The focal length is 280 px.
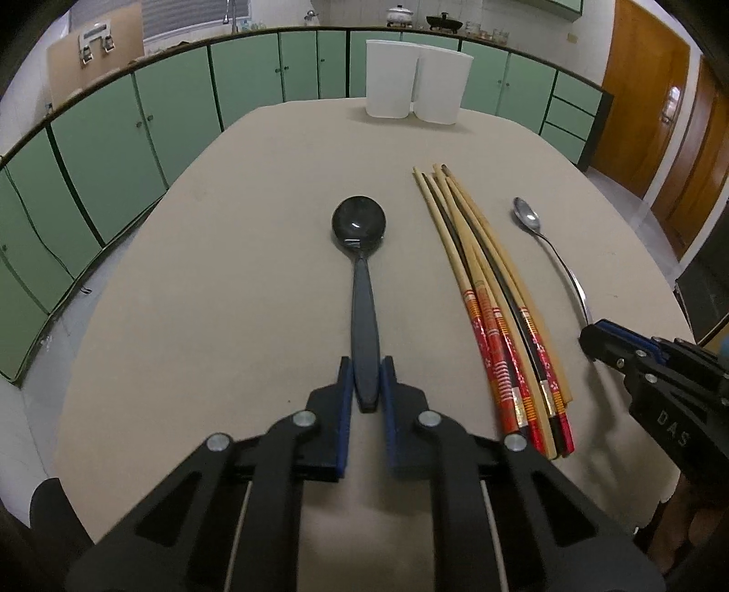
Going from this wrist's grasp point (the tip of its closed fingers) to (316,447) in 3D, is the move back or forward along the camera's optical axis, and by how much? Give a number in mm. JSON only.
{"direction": "back", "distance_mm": 58}

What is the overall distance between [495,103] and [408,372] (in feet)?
7.545

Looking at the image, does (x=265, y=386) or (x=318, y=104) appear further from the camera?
(x=318, y=104)

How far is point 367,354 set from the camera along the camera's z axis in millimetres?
129

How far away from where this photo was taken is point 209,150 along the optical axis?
297mm

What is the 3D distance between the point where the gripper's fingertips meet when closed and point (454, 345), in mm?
49

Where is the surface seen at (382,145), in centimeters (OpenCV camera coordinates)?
(1.9, -17.6, 28.7)

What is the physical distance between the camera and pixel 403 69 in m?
0.285

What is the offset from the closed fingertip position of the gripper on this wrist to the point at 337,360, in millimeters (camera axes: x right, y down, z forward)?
(-14, -5, 3)

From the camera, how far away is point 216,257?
174 millimetres

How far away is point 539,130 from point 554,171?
196.9 cm

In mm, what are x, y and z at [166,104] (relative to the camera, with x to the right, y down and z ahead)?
(-932, -912, 810)

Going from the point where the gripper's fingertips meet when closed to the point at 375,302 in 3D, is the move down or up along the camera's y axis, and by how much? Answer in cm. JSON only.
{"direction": "up", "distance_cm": 3.3}

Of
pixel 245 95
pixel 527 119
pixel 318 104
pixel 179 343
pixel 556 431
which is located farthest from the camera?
pixel 527 119

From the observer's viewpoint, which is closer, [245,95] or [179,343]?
[179,343]

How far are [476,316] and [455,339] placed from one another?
0.063ft

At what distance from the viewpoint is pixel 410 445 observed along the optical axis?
7.5 cm

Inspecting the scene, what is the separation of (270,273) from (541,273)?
7.37 inches

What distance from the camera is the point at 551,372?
12.5 cm

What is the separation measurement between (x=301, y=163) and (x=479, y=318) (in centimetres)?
22.1

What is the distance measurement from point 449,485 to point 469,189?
24.7 cm

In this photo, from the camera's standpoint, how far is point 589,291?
0.548ft

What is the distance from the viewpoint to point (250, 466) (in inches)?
2.53

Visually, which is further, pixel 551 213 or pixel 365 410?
pixel 551 213

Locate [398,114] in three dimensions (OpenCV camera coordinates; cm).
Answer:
(4.8, -27.5, 35.2)

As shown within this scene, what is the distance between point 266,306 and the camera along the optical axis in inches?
5.95

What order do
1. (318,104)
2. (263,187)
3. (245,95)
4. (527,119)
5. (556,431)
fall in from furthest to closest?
(527,119)
(245,95)
(318,104)
(263,187)
(556,431)
